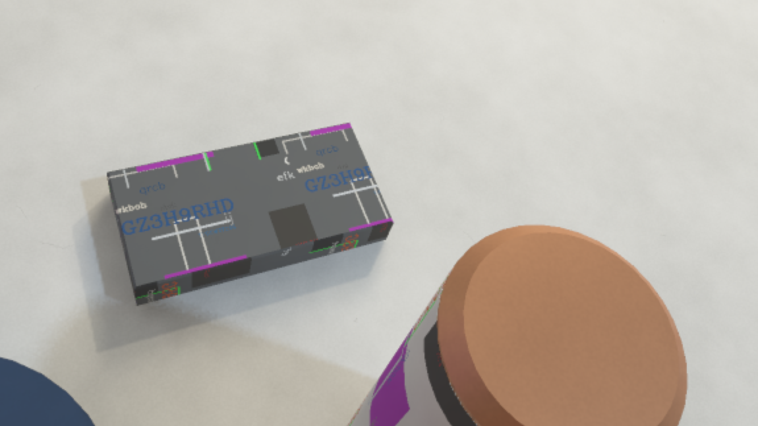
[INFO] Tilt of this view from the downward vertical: 32 deg
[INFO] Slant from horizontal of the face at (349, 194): 0 deg
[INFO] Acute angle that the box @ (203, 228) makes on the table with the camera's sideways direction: 22 deg
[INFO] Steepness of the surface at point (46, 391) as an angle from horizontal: 0 deg
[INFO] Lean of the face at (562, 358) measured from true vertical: 90 deg
